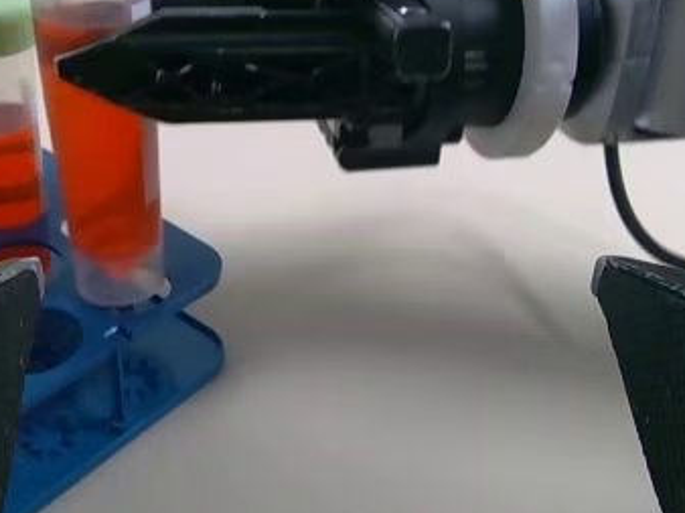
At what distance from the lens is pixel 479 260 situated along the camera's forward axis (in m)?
0.348

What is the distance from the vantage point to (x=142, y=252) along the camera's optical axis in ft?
0.748

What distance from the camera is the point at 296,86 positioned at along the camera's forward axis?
0.627ft

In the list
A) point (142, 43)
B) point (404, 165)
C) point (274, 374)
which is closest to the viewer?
point (142, 43)

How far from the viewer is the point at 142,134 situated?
0.207 meters

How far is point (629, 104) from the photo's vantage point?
0.220 metres

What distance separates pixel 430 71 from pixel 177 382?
0.140 m

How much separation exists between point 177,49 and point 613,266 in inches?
4.66

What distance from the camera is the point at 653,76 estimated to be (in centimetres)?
21.7

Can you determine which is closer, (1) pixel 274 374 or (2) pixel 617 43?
(2) pixel 617 43

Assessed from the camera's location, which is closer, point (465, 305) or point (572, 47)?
point (572, 47)

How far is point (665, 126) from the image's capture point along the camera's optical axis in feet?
0.738

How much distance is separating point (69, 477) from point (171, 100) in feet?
0.379

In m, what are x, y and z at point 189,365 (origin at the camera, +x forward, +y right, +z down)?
(0.273, -0.053, 0.038)

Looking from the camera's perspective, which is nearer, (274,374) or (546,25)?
(546,25)

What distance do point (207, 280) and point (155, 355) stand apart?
48 mm

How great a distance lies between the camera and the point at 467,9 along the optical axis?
197mm

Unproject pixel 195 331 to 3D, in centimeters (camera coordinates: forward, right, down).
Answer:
(28.7, -5.3, 2.7)

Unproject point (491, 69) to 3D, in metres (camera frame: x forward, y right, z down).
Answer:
(0.201, 0.036, -0.046)

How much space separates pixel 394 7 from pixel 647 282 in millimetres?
110

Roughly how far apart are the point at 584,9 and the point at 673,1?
0.070ft

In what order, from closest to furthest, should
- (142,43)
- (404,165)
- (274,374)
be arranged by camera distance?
(142,43)
(404,165)
(274,374)

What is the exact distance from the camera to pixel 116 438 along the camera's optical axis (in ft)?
0.792
